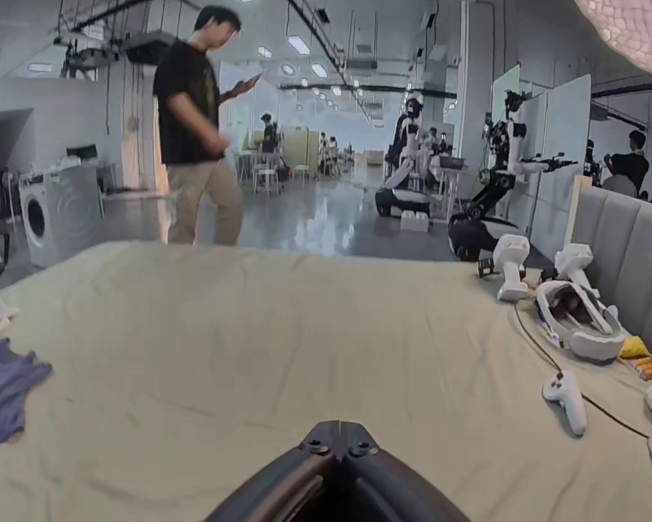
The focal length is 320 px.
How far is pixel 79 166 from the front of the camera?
209.5 cm

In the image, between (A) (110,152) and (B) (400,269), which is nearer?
(B) (400,269)

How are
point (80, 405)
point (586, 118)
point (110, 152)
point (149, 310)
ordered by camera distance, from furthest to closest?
point (110, 152) > point (586, 118) > point (149, 310) > point (80, 405)

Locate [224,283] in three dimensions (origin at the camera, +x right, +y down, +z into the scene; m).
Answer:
(-0.281, 0.060, 0.860)

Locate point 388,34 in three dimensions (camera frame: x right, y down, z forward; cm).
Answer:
(144.4, -562.2, 659.7)

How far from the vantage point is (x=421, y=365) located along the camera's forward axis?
541mm

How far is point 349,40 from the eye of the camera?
270.45 inches

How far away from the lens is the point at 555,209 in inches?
97.31

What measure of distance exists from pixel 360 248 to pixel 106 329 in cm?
238.0

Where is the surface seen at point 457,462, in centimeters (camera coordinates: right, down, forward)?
(17.1, 26.2, 34.0)

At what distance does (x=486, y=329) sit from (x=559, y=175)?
267.2cm

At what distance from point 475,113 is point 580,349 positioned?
19.128 feet

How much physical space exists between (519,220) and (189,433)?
4057mm

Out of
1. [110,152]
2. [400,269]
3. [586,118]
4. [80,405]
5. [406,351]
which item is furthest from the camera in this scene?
[110,152]

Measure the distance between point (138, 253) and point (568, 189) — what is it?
3.079 metres

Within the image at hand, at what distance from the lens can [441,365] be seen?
1.769 feet

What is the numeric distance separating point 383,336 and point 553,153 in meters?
3.072

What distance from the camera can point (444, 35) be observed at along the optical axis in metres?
5.686

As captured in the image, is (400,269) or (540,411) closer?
(540,411)

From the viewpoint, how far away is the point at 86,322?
621 mm

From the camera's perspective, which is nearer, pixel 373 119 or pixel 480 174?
pixel 480 174

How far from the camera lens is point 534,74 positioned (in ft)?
17.832

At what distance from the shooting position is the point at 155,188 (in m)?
6.766
